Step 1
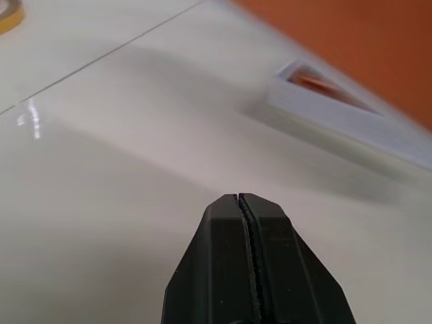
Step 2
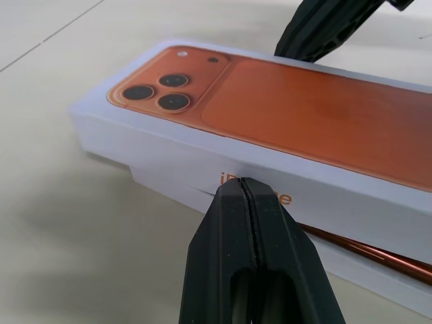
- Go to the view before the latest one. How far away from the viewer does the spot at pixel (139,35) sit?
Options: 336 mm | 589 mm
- 336 mm
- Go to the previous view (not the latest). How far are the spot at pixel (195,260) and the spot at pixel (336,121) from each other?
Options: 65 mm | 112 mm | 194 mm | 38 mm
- 194 mm
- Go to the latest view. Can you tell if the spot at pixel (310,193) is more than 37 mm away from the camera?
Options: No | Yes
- Yes
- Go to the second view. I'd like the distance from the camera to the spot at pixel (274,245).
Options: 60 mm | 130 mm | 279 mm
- 60 mm
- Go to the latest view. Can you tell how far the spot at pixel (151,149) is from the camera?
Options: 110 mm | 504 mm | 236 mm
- 110 mm
